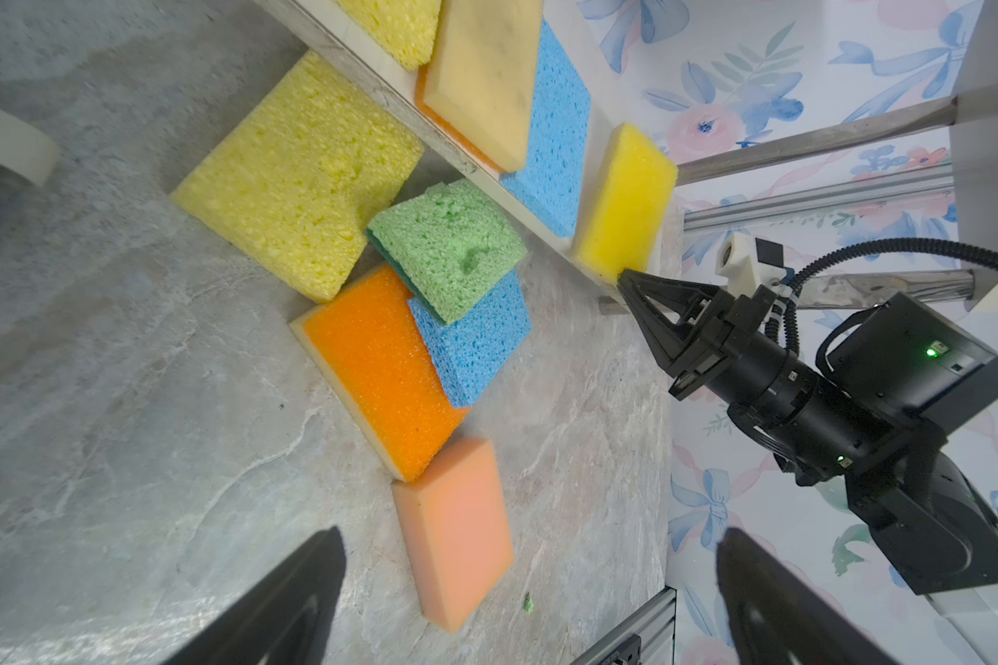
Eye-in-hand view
lateral correction for the yellow sponge at column 289, row 189: left
the light green sponge at column 447, row 239 vertical displacement from end effector boresight, wrist camera: up by 1.0 inches
range to the blue sponge at column 544, row 186 from gripper tips: 8.7 inches
end effector approach offset of the orange sponge at column 362, row 340: 5.3 inches
the yellow sponge at column 289, row 189 ahead of fingertips along the gripper's pointing direction: 5.6 inches
forward reach from fingertips to the light green sponge at column 447, row 239: 7.1 inches
L/R offset from the gripper to the light green sponge at column 447, row 239: left by 1.9 inches
